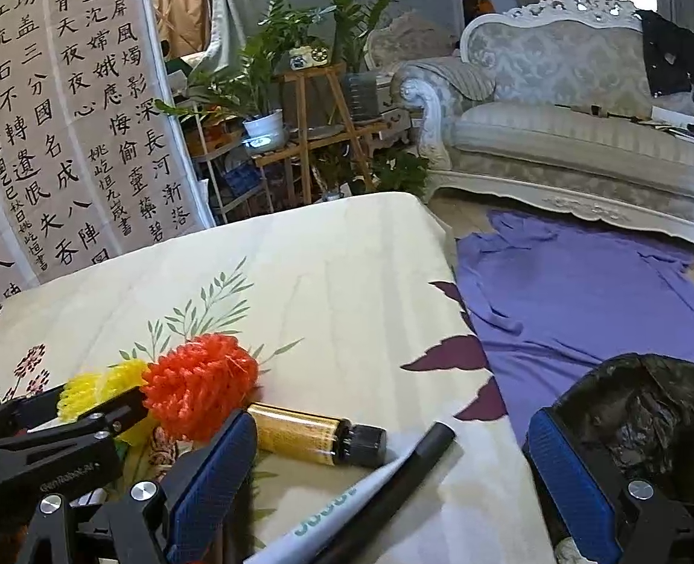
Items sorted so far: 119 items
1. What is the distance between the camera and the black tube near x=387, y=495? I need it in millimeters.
137
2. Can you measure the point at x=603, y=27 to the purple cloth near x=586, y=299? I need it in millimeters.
1626
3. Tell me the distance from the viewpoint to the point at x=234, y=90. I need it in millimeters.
1244
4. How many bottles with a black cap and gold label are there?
Just one
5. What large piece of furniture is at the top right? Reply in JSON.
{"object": "sofa"}
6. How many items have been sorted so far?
So far, 119 items have been sorted.
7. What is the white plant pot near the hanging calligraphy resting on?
A wooden stand
